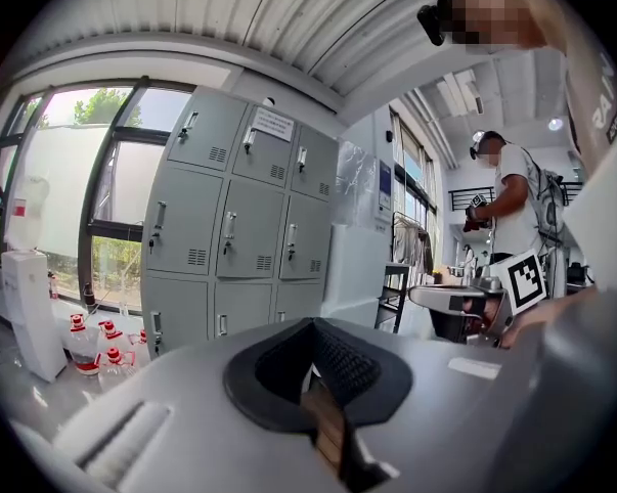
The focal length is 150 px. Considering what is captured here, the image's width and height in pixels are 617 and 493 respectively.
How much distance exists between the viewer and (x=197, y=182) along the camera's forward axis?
541 millimetres

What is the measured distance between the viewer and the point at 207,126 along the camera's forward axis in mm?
528

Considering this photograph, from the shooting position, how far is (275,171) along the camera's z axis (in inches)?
28.21

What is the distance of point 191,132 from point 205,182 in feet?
0.841

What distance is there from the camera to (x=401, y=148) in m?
3.123

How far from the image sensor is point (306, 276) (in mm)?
826

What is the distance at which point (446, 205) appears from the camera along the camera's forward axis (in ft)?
14.065

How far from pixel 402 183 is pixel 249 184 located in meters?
3.513

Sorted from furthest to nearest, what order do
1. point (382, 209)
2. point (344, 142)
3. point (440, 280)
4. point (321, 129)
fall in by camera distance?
point (440, 280), point (382, 209), point (321, 129), point (344, 142)

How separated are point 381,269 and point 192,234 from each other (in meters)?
1.201

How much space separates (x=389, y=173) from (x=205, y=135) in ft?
7.905

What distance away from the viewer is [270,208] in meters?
0.712

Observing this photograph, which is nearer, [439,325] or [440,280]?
[439,325]

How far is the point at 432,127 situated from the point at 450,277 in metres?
4.774

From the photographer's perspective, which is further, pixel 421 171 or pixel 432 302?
pixel 421 171

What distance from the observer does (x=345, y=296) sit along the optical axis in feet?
3.033

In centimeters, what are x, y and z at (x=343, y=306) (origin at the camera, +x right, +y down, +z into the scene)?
(21.4, 37.3, 90.8)

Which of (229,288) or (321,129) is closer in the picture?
(229,288)

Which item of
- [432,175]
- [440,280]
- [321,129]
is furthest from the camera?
[432,175]

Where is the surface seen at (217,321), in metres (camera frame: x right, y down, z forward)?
(-0.410, 0.338, 0.602)

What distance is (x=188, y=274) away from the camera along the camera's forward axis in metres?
0.542

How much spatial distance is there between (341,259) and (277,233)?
39.9 cm

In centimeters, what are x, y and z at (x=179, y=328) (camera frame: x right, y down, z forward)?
(-55.9, 35.6, 51.4)
